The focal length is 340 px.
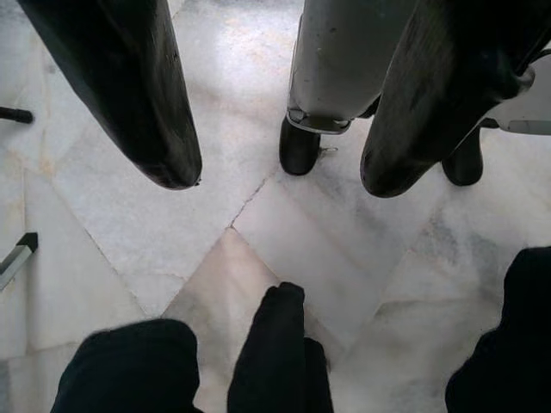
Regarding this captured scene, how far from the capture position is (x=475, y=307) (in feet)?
1.968

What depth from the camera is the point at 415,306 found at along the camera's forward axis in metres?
0.603

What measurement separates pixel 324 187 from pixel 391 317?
259mm

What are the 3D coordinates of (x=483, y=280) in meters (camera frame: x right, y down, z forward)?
(0.367, 0.120, 0.600)

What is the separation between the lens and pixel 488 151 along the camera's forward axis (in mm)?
606

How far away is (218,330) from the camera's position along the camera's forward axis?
1.993 feet

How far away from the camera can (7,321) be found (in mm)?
612

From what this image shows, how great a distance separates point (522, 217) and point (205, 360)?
0.618 m

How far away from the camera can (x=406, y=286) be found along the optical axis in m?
0.604

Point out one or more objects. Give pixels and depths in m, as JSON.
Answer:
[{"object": "marble floor", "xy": [284, 249], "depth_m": 0.609}]

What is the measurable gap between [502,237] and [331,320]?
0.338m

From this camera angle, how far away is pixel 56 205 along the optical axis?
0.618 metres

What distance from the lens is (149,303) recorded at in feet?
2.002

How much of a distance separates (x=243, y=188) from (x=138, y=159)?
0.539 m

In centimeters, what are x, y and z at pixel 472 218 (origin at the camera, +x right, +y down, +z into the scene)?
(34.9, 1.1, 60.4)
